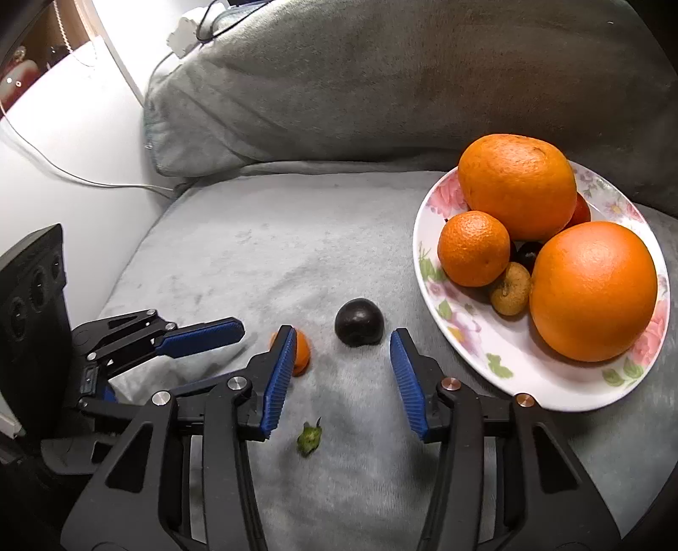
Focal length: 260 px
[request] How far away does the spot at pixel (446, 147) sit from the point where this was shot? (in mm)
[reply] about 191 mm
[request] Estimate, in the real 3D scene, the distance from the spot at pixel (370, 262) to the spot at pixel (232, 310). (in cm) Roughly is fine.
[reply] about 11 cm
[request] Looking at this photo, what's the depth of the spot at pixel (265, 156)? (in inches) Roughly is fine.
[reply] about 12 in
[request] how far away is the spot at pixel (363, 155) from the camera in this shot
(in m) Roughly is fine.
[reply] about 0.24 m
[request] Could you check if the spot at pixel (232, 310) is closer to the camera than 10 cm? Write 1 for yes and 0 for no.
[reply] 0
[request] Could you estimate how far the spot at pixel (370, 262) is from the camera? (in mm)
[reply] about 176 mm
